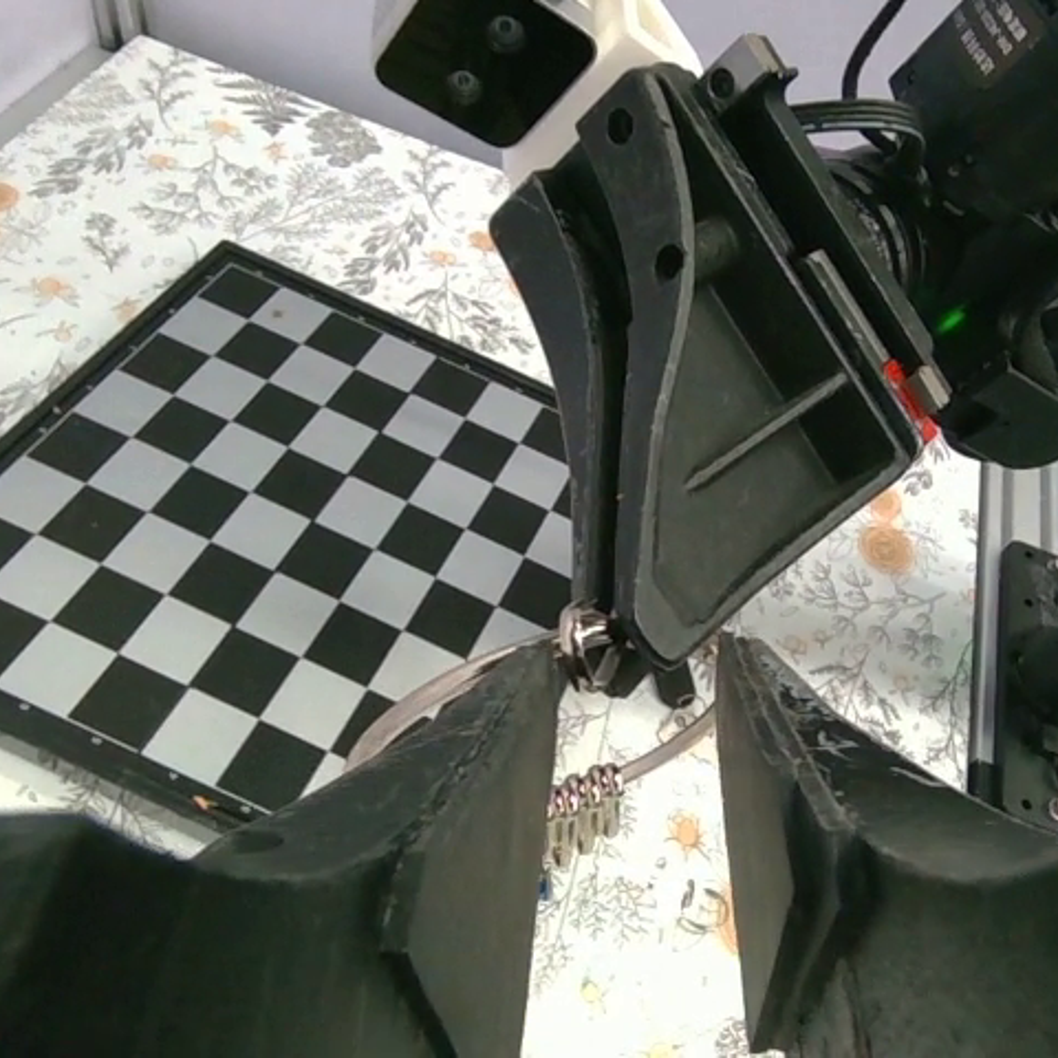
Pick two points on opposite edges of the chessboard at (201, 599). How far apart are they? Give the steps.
True size ≈ 31.7 cm
Edge pixels: (37, 746), (477, 355)
Apparent size = √((477 − 37)² + (746 − 355)²) = 589 px
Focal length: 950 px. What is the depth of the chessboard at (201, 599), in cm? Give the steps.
Distance from the camera = focal length × true size / apparent size = 950 × 31.7 / 589 = 51.1 cm
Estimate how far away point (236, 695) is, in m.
0.438
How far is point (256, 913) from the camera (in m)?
0.044
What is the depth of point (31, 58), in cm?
66.0
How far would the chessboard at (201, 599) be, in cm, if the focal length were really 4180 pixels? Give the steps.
Distance from the camera = focal length × true size / apparent size = 4180 × 31.7 / 589 = 225.0 cm
